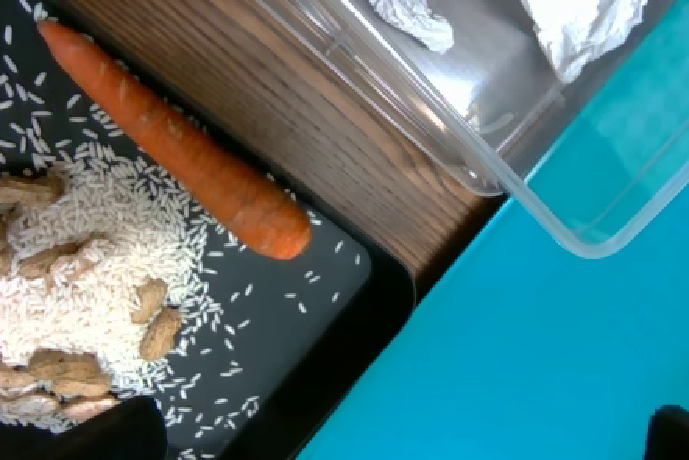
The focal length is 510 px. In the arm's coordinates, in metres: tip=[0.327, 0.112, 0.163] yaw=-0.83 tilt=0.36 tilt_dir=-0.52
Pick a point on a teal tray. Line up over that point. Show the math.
Teal tray: pixel (487, 428)
Going straight down, the gripper lands at: (294, 215)
Offset right in the picture: about 0.121 m
Offset up in the picture: about -0.168 m
Picture right, in the arm's axes = (cos(yaw), sin(yaw)) = (cos(-0.83), sin(-0.83)) = (0.675, -0.738)
Picture up, in the arm's axes = (-sin(yaw), cos(yaw)) = (0.738, 0.675)
Move = offset right * picture right + offset up * picture up = 0.121 * (0.675, -0.738) + (-0.168) * (0.738, 0.675) = (-0.042, -0.203) m
Goal = tip + move = (0.327, 0.112) + (-0.042, -0.203) = (0.285, -0.091) m
Length of the move = sqrt((-0.042)^2 + (-0.203)^2) = 0.207 m
Lined up before the move (within 0.02 m)? 0.207 >= 0.02, so no
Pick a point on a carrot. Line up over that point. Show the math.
Carrot: pixel (229, 187)
Going straight down, the gripper lands at: (294, 215)
Offset right in the picture: about -0.025 m
Offset up in the picture: about 0.014 m
Picture right, in the arm's axes = (cos(yaw), sin(yaw)) = (cos(-0.83), sin(-0.83)) = (0.675, -0.738)
Picture up, in the arm's axes = (-sin(yaw), cos(yaw)) = (0.738, 0.675)
Move = offset right * picture right + offset up * picture up = -0.025 * (0.675, -0.738) + 0.014 * (0.738, 0.675) = (-0.007, 0.028) m
Goal = tip + move = (0.327, 0.112) + (-0.007, 0.028) = (0.320, 0.140) m
Length of the move = sqrt((-0.007)^2 + 0.028^2) = 0.029 m
Lined up before the move (within 0.02 m)? 0.029 >= 0.02, so no
